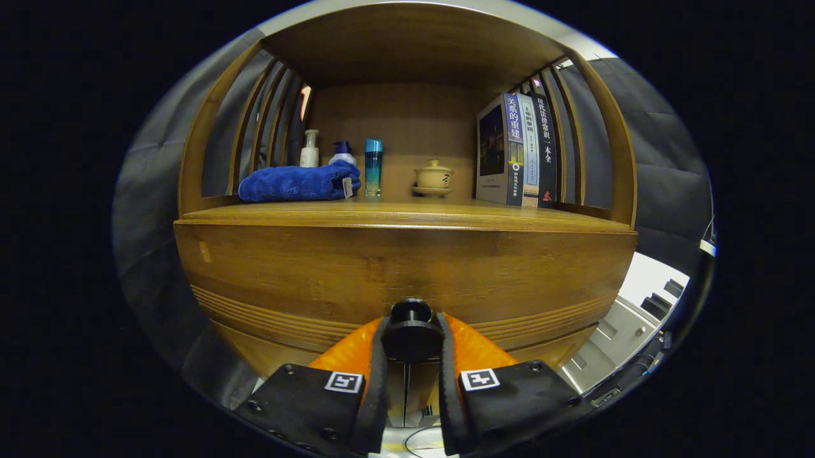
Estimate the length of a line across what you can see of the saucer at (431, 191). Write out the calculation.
True size ≈ 7.4 cm
Edge pixels: (414, 190), (449, 192)
Size in the image = √((449 − 414)² + (192 − 190)²) = 35 px
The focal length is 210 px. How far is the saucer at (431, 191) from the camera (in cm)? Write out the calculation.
Distance from the camera = focal length × true size ÷ size in the image = 210 × 7.4 ÷ 35 = 44.4 cm
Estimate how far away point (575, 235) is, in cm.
14.2
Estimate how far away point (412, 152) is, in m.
0.481
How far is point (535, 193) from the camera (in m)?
0.317
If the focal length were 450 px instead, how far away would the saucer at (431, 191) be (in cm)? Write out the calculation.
Distance from the camera = focal length × true size ÷ size in the image = 450 × 7.4 ÷ 35 = 95.1 cm
